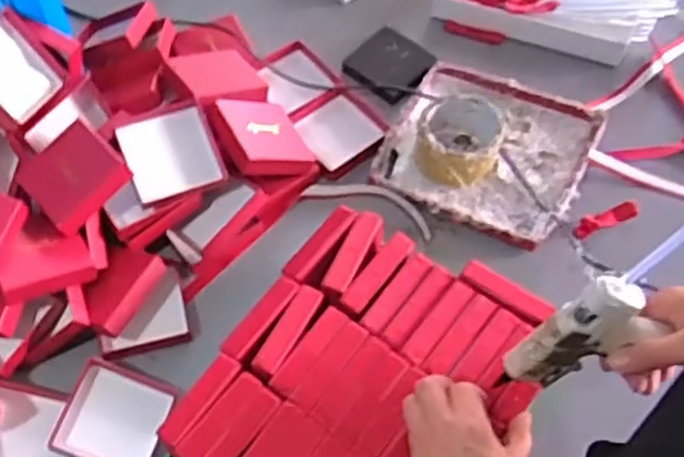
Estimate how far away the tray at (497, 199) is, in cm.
80.3
